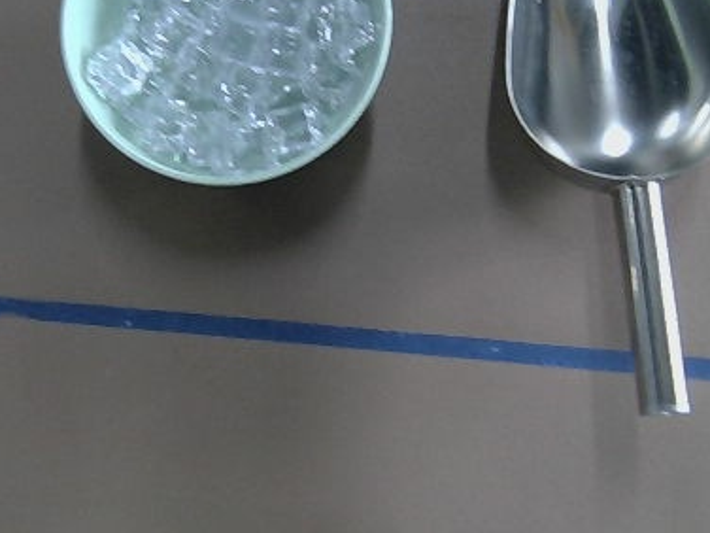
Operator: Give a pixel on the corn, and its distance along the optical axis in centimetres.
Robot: I'd need a view that shows the corn, and this one doesn't.
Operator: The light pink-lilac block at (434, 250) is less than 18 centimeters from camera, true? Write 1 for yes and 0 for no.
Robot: This photo doesn't show any light pink-lilac block.
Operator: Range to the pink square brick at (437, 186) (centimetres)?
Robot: I can't answer that: there isn't a pink square brick in the photo.
